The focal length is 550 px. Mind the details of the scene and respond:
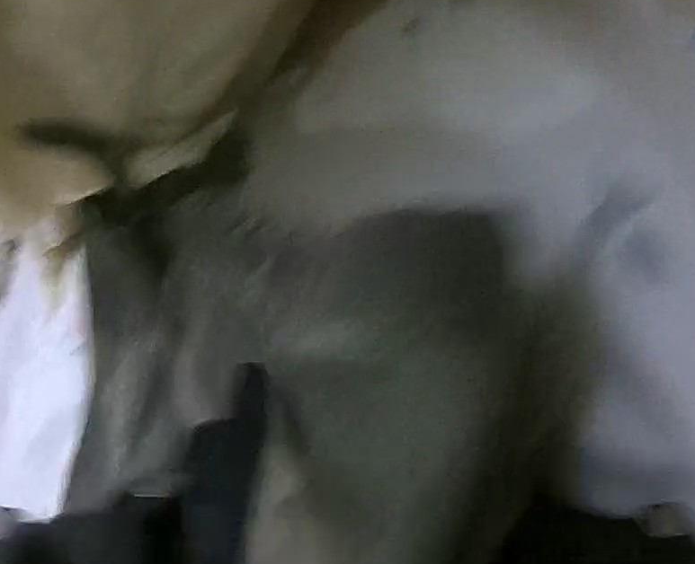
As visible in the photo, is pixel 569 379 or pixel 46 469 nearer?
pixel 569 379

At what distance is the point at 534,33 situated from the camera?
100 millimetres

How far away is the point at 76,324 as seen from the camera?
348mm

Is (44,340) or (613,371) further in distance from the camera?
(44,340)

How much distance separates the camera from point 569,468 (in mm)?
75

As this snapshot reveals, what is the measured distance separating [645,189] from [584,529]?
51mm

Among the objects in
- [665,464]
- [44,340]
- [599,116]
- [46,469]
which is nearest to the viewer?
[665,464]

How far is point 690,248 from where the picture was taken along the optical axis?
0.07 metres

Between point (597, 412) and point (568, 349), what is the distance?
11 mm

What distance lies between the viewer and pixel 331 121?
0.15 meters

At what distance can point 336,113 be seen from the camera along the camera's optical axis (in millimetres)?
151

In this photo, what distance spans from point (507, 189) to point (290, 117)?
3.69 inches

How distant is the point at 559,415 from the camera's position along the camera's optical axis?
7.8 centimetres

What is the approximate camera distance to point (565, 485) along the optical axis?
0.07m

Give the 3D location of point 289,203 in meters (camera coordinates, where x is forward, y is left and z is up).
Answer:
(0.155, 0.016, 0.022)

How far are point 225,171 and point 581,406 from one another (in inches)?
6.08

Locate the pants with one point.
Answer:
(359, 380)

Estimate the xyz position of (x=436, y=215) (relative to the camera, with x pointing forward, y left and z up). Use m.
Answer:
(0.112, -0.018, 0.014)
